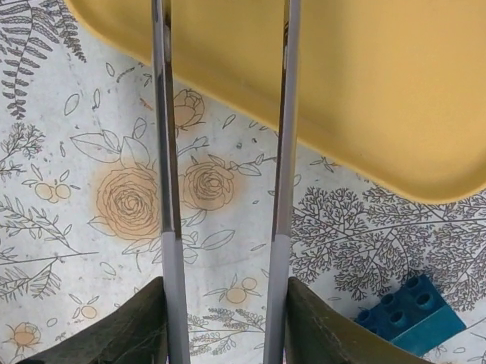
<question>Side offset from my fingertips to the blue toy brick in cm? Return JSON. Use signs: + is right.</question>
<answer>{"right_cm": 9.5}</answer>
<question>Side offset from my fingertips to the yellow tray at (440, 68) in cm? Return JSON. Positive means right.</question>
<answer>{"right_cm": 9.6}</answer>
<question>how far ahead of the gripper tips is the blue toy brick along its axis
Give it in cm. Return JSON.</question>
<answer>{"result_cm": 2.5}</answer>
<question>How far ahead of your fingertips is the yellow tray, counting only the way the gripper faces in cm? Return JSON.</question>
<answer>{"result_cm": 9.9}</answer>
